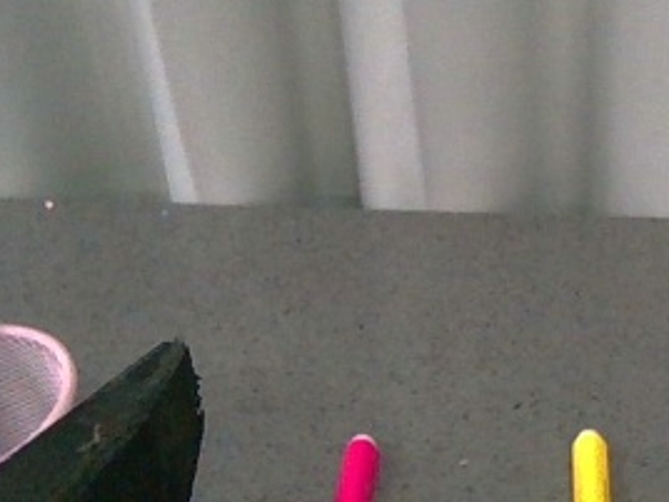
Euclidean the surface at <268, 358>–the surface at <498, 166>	20 centimeters.
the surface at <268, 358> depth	55 centimeters.
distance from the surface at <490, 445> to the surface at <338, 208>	28 centimeters.
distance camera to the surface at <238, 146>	67 centimeters.
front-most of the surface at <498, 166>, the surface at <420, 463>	The surface at <420, 463>.
